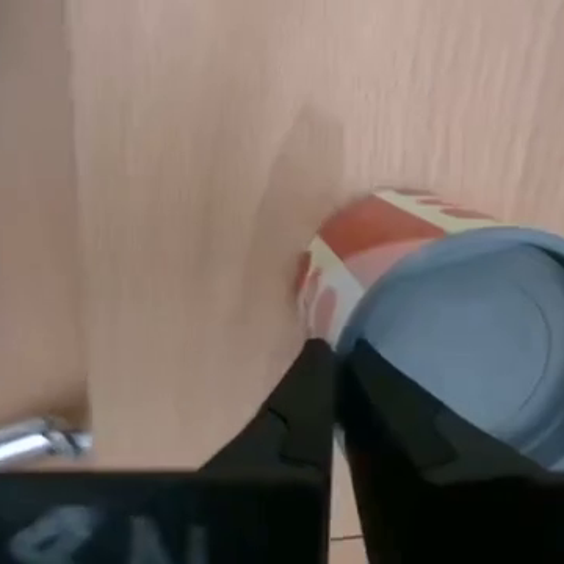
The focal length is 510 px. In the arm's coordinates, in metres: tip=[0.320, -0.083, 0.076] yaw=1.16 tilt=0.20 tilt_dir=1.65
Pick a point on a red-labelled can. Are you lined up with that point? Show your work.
Red-labelled can: at (480, 340)
Spot straight below the gripper: (300, 305)
Gap right in the picture ≈ 0.032 m
Gap up in the picture ≈ 0.005 m (measured parallel to the ground, though from here the point appears below the landing spot)
Picture right, in the arm's axes = (cos(yaw), sin(yaw)) = (cos(1.16), sin(1.16)) = (0.399, 0.917)
Picture up, in the arm's axes = (-sin(yaw), cos(yaw)) = (-0.917, 0.399)
Move = gap right * picture right + gap up * picture up = 0.032 * (0.399, 0.917) + 0.005 * (-0.917, 0.399) = (0.008, 0.031) m
Target = tip + move = (0.320, -0.083) + (0.008, 0.031) = (0.328, -0.052) m
Length of the move = sqrt(0.008^2 + 0.031^2) = 0.032 m
Lined up (within 0.02 m)? 0.032 >= 0.02, so no
